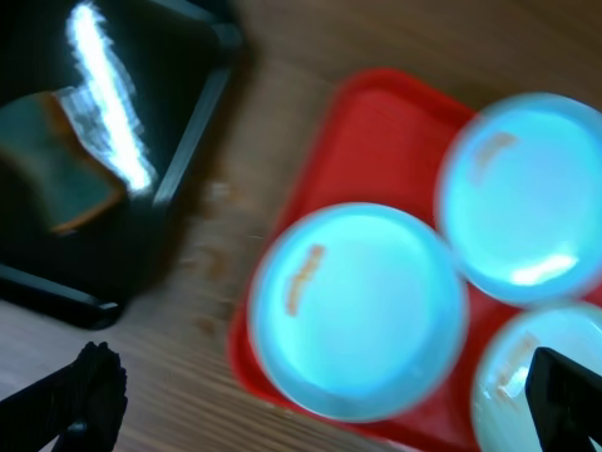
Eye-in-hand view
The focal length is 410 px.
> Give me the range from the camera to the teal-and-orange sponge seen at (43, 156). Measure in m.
Approximately 0.328 m.
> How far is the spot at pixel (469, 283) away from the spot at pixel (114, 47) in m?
Approximately 0.365 m.
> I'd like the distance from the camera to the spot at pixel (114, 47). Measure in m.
Approximately 0.332 m.
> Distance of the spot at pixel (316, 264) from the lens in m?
Approximately 0.355 m.
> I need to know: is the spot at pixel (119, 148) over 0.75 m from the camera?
Nope.
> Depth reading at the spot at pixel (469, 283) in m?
Approximately 0.370 m.
